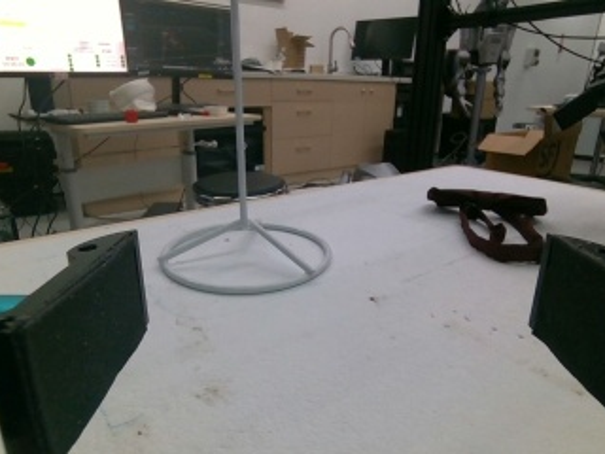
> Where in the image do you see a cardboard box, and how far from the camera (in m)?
(x=509, y=144), 2.2 m
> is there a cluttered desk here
Yes.
